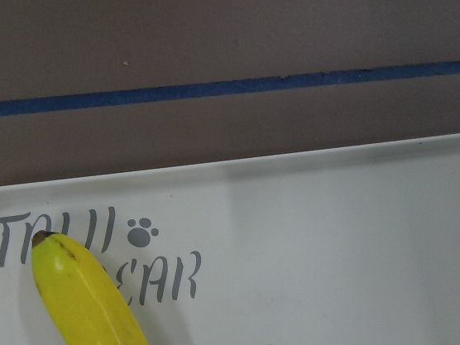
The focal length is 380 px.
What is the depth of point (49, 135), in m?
0.252
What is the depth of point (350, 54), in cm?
28.0
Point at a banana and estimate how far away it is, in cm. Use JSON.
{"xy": [94, 321], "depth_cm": 20.5}
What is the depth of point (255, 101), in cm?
26.8
